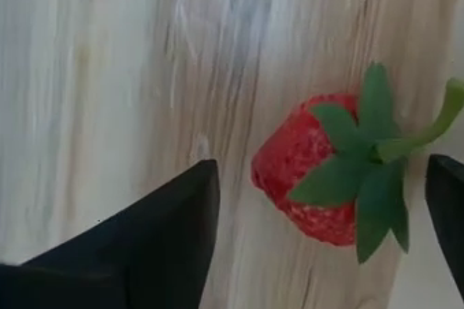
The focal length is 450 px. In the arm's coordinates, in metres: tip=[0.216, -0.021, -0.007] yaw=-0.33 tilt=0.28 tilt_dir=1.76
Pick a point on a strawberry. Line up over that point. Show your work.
Strawberry: at (327, 164)
Spot straight below the gripper: (320, 177)
Gap right in the image ≈ 0.002 m
Gap up in the image ≈ 0.005 m
Image right, in the arm's axes = (cos(yaw), sin(yaw)) = (cos(-0.33), sin(-0.33)) = (0.946, -0.324)
Image up, in the arm's axes = (-sin(yaw), cos(yaw)) = (0.324, 0.946)
Move = gap right × image right + gap up × image up = 0.002 × (0.946, -0.324) + 0.005 × (0.324, 0.946) = (0.004, 0.004) m
New position = tip + move = (0.216, -0.021) + (0.004, 0.004) = (0.220, -0.017) m
Length of the move = √(0.004² + 0.004²) = 0.006 m
Lined up before moving (within 0.02 m)? 0.006 < 0.02, so yes
